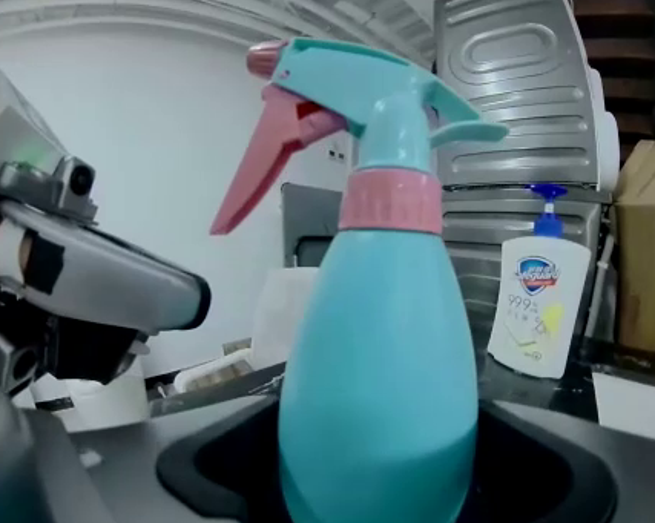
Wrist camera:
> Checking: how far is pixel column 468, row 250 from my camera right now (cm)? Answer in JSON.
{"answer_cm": 61.4}
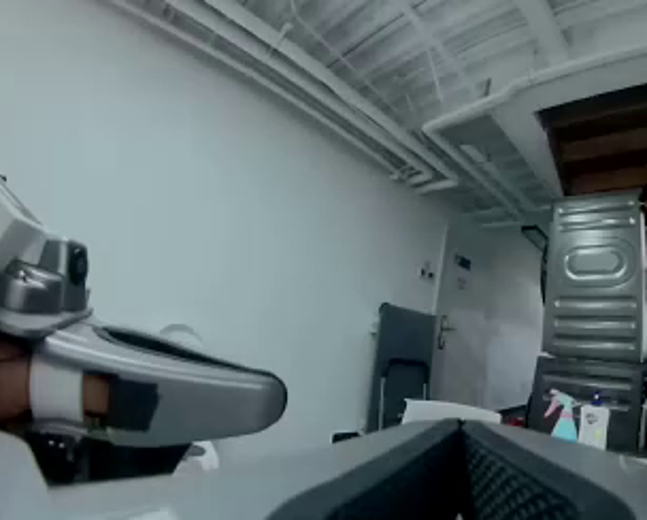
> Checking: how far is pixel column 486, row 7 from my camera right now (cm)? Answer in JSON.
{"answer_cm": 132.0}
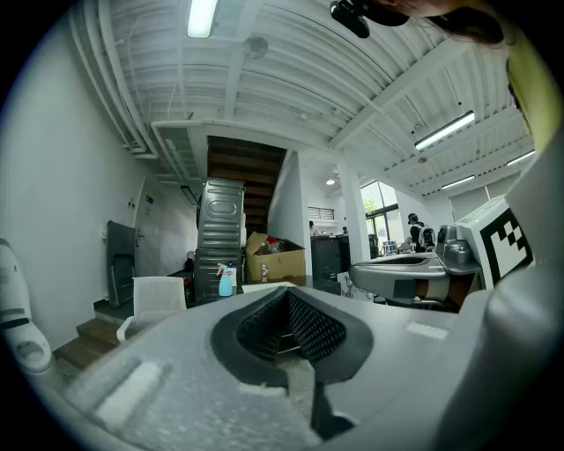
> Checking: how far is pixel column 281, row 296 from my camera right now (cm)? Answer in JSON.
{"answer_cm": 9.6}
